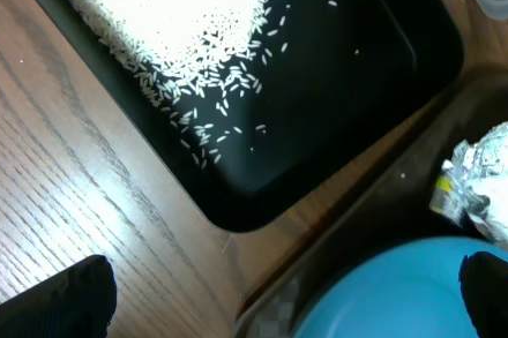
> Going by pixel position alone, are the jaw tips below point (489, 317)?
no
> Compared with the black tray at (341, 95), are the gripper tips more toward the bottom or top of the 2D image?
bottom
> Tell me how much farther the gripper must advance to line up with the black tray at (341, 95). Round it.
17 centimetres
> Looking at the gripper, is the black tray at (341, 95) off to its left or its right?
right
